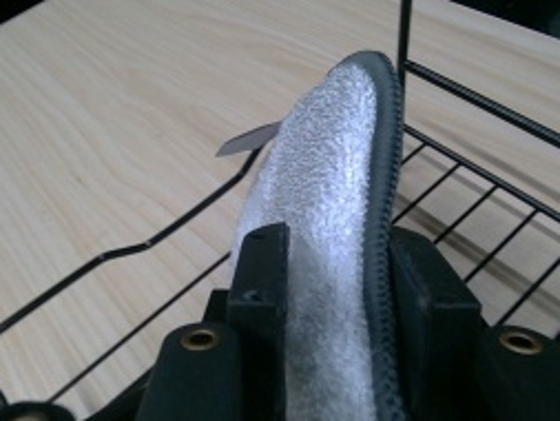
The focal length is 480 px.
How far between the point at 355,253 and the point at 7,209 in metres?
0.249

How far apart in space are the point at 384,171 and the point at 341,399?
1.73 inches

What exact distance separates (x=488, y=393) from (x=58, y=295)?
22.0 centimetres

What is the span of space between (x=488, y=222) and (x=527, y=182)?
3.2 centimetres

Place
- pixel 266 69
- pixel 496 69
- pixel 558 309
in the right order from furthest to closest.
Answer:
1. pixel 266 69
2. pixel 496 69
3. pixel 558 309

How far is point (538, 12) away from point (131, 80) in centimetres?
111.9

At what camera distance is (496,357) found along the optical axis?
0.063 metres

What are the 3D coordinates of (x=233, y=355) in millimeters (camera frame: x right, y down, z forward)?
(-6, 20, 64)

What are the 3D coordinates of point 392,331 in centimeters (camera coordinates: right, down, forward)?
(1.9, 2.1, 8.2)

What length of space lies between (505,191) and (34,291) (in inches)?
9.17

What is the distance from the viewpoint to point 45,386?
205mm

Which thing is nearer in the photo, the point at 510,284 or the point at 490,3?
the point at 510,284

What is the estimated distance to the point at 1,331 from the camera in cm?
22.0

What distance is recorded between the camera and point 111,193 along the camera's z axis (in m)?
0.268

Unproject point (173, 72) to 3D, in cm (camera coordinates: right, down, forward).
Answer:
(-7.1, -9.3, 32.6)

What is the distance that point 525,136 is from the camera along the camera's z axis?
9.64 inches

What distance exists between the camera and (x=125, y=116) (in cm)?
30.7

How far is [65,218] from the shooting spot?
26.2cm

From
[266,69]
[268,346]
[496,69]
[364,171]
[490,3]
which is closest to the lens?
[268,346]

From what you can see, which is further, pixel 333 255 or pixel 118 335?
pixel 118 335

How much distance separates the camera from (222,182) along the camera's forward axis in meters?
0.259

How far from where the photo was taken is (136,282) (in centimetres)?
23.0

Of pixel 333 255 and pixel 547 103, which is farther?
pixel 547 103
